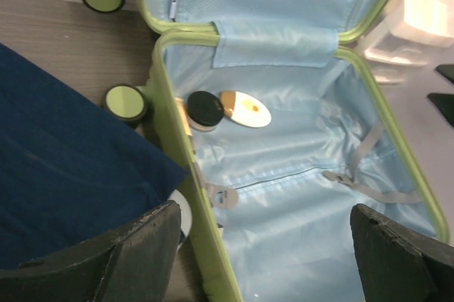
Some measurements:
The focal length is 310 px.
fingertip-to-round black cap lateral offset: 0.101 meters left
fingertip-to-dark blue garment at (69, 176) lateral offset: 0.178 meters left
the dark blue garment forward offset from the fingertips along the tool axis: 0.092 meters
forward distance from fingertips along the tool axis to the round black cap: 0.311 meters
